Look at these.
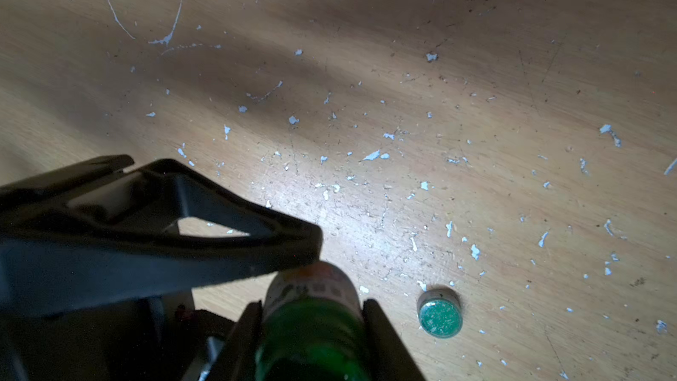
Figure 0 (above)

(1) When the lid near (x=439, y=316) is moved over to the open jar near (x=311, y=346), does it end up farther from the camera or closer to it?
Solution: closer
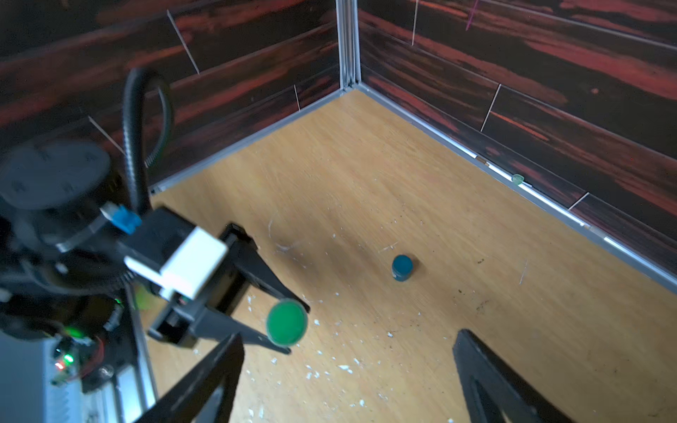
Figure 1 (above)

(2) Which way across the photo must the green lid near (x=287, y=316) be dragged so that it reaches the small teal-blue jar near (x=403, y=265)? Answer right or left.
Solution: right
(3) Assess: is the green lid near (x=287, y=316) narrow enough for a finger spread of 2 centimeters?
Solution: no
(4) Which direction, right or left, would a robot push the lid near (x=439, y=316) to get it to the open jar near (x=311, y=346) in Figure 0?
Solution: left
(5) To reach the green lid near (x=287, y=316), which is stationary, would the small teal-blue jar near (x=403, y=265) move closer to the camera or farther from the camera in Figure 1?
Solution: closer
